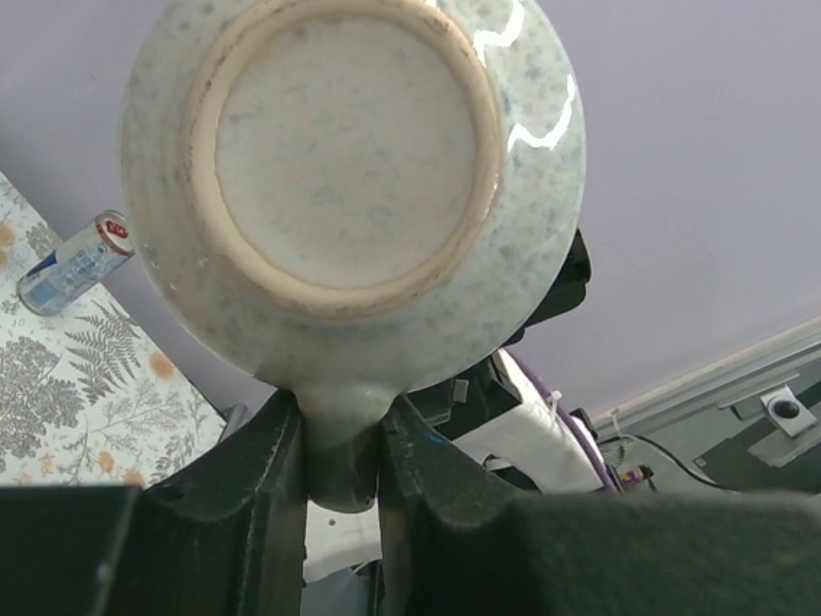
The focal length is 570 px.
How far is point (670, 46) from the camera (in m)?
0.592
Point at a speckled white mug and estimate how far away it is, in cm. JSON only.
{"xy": [354, 140], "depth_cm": 8.9}
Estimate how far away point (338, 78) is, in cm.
8.7
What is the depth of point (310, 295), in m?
0.093
